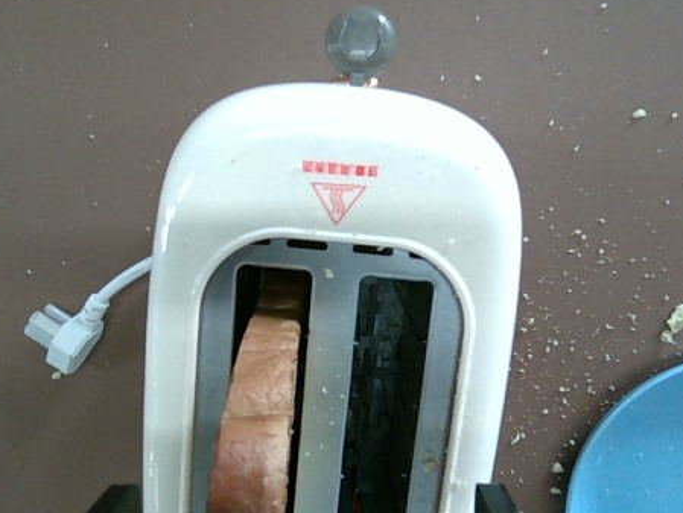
(1) What depth would a depth sensor at the camera report for the spot at 583,360?
Solution: about 367 millimetres
(2) Please report how much more distance separates the camera from the spot at 504,93 than from the toast slice located at 253,468.
Solution: about 204 millimetres
(3) Which one is more in the foreground, the spot at 562,350 or the spot at 230,364?
Solution: the spot at 230,364
(4) Need depth of the spot at 510,492 from the camera.
Solution: about 380 millimetres
(5) depth of the spot at 99,168
Solution: about 344 millimetres
